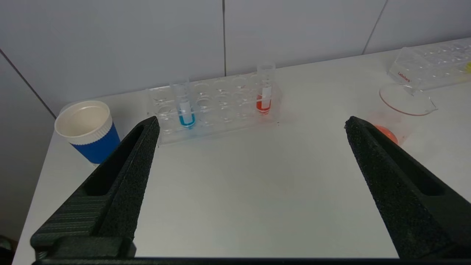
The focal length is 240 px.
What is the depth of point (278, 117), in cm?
49.6
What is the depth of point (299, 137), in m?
0.461
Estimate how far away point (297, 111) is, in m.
0.511
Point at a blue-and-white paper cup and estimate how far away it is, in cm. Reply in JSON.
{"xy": [84, 124], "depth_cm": 40.2}
